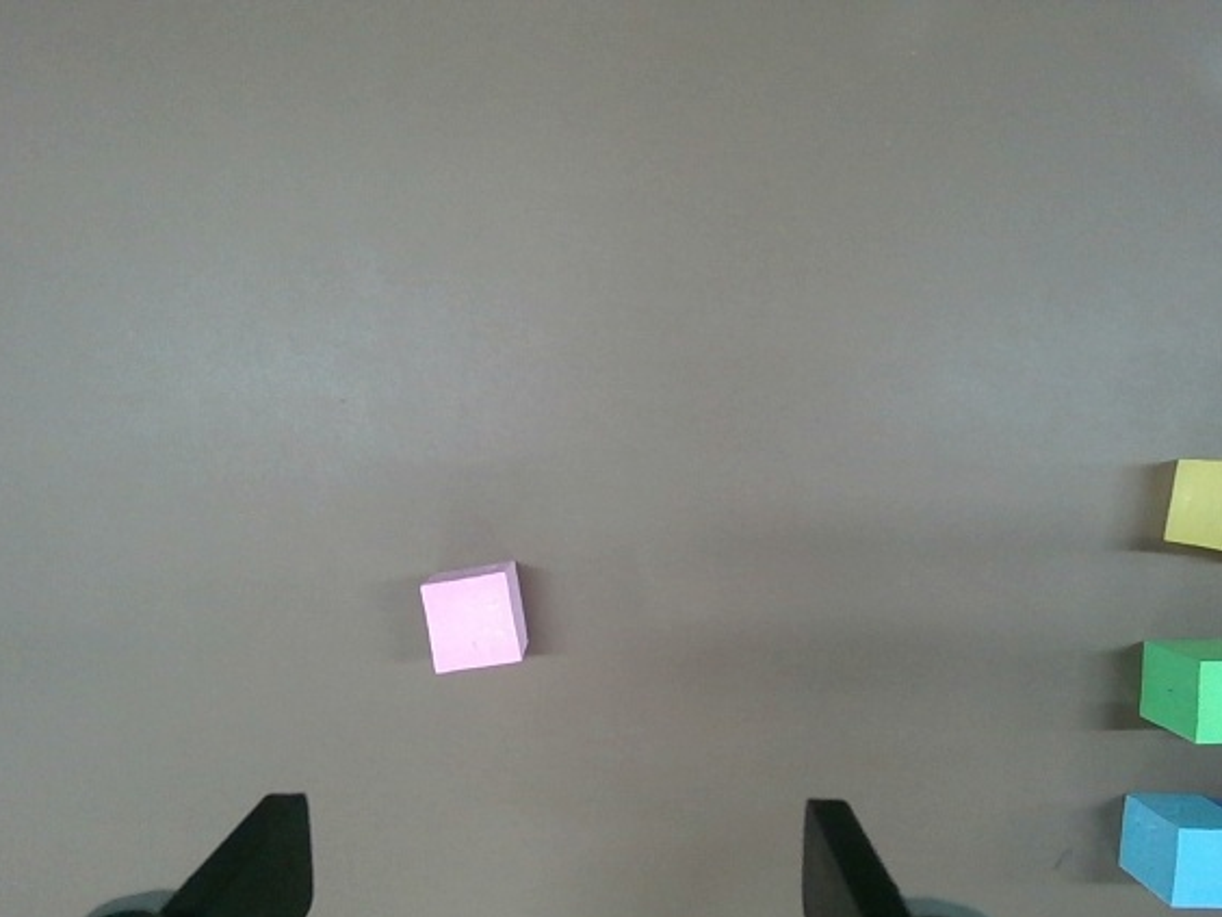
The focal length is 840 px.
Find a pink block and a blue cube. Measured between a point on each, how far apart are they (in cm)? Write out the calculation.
Pink block: at (475, 612), depth ≈ 56.8 cm
Blue cube: at (1188, 846), depth ≈ 59.2 cm
Gap across the image ≈ 53.0 cm
Depth gap = 59.2 − 56.8 = 2.4 cm
Straight-line distance = √(gap across the image² + depth gap²) = √(53.0² + 2.4²) = 53.1 cm
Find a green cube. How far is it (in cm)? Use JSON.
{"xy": [1216, 692], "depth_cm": 57.3}
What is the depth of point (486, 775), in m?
0.64
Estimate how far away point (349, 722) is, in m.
0.63
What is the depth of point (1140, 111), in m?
0.60
